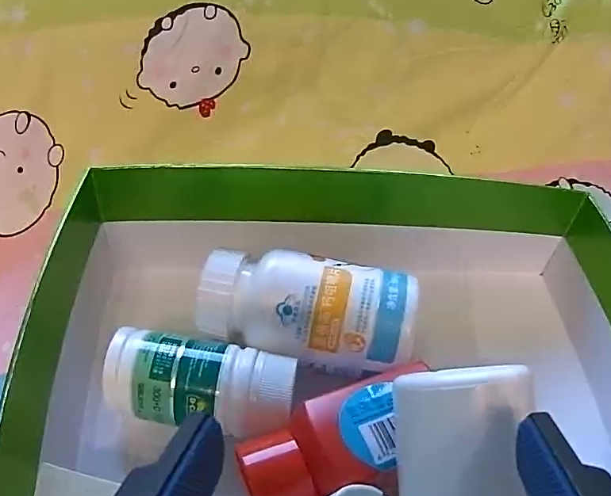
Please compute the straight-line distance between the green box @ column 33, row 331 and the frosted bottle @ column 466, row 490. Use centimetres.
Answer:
It comes to 15.7 centimetres.
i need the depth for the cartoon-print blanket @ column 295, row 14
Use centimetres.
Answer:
Close to 30.6 centimetres.
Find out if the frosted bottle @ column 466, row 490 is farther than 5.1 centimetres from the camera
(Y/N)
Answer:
Y
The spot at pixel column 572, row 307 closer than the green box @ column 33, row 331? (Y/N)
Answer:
N
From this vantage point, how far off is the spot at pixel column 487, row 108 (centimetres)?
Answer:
The camera is 36.7 centimetres from the spot at pixel column 487, row 108.
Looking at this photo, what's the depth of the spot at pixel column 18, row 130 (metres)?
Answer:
0.277 metres from the camera.
